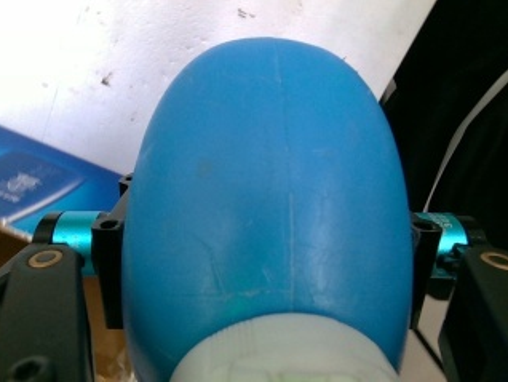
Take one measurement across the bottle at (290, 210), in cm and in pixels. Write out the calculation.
Physical size ~ 5.9 cm
Opposite edges: (128, 210), (408, 210)
Size in pixels = 408 - 128 = 280 px
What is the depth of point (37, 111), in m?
0.342
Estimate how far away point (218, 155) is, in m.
0.069
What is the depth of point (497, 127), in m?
0.381
